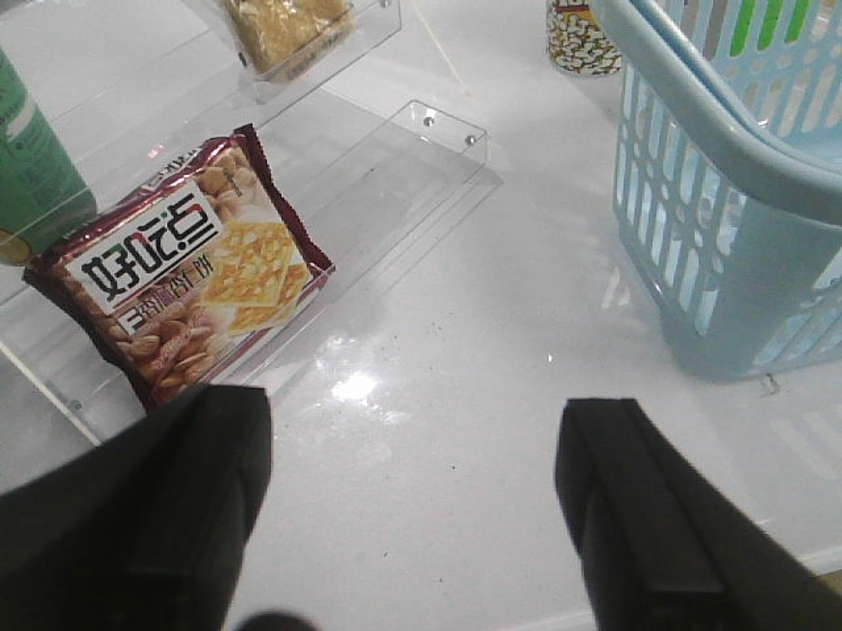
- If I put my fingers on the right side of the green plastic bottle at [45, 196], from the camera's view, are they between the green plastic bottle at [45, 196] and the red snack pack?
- yes
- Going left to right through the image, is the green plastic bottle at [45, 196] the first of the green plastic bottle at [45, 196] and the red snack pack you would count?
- yes
